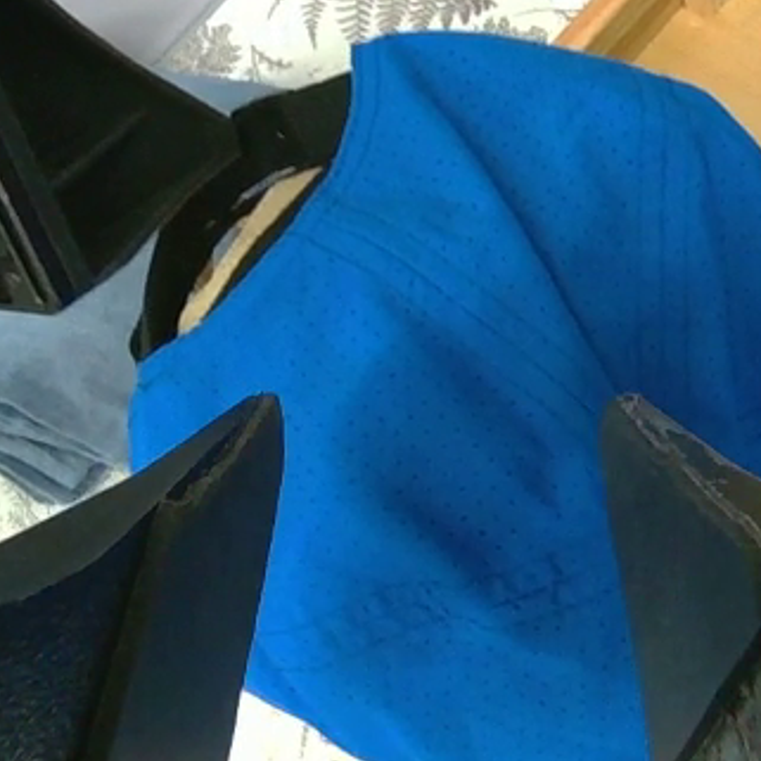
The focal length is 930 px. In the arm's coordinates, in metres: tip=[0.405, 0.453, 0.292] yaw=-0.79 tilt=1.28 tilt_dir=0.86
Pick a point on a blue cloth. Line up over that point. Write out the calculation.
Blue cloth: at (544, 233)
Where the gripper would land: (499, 470)
Gap right in the image ~ 0.012 m
Gap up in the image ~ 0.052 m
Image right, in the arm's axes = (cos(yaw), sin(yaw)) = (cos(-0.79), sin(-0.79)) = (0.704, -0.710)
Image up, in the arm's axes = (-sin(yaw), cos(yaw)) = (0.710, 0.704)
Move = gap right * image right + gap up * image up = 0.012 * (0.704, -0.710) + 0.052 * (0.710, 0.704) = (0.045, 0.028) m
Goal = tip + move = (0.405, 0.453) + (0.045, 0.028) = (0.450, 0.481) m
Distance to move = sqrt(0.045**2 + 0.028**2) = 0.053 m
Lined up already (within 0.02 m)? 0.053 >= 0.02, so no
